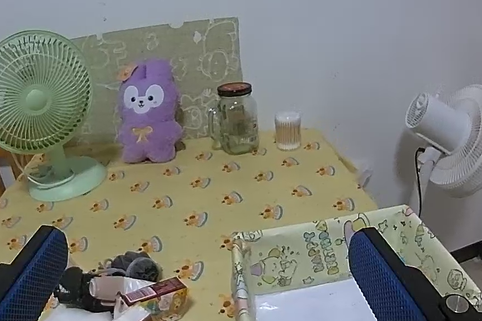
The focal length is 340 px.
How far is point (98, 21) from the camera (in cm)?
73.1
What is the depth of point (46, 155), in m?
0.81
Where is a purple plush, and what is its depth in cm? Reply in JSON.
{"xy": [149, 132], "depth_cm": 70.8}
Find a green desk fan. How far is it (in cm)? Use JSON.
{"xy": [32, 89], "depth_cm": 49.8}
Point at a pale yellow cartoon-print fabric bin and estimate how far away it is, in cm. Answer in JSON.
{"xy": [297, 255], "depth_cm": 32.6}
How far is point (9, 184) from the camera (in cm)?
86.0
